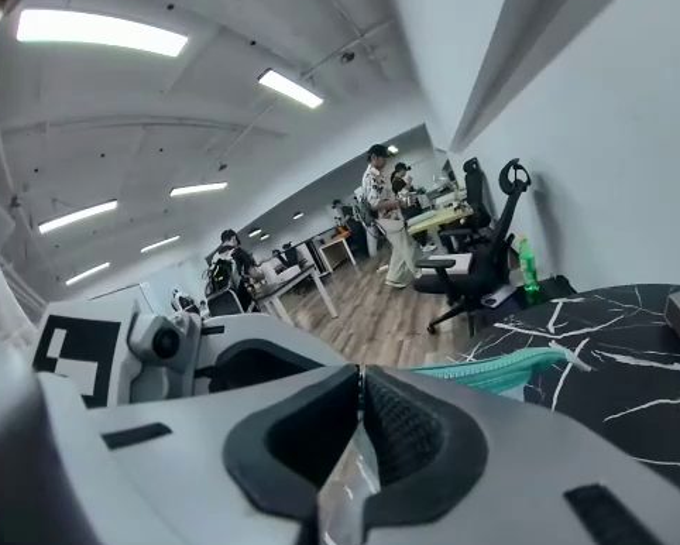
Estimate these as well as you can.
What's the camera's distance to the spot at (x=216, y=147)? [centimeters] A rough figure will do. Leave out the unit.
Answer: 353
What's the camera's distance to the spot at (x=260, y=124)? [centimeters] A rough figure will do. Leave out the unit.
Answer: 338
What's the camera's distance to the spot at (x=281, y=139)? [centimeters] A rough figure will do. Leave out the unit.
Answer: 404
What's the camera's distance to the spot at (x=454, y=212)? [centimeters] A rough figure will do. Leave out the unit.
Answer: 166
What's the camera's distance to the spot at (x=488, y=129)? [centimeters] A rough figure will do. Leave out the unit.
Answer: 124
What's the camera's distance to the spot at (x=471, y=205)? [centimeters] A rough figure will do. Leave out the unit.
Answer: 211
